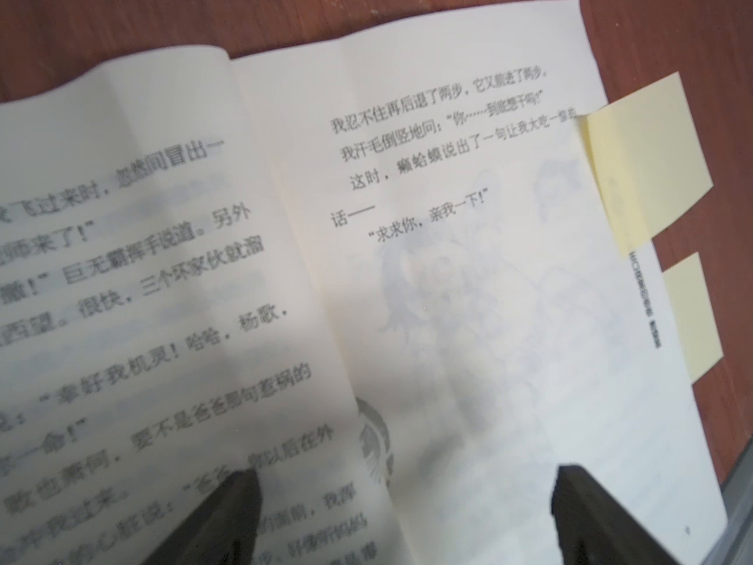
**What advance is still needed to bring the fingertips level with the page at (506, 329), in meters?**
about 0.053 meters

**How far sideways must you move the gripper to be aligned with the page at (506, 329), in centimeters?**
3.4 centimeters right

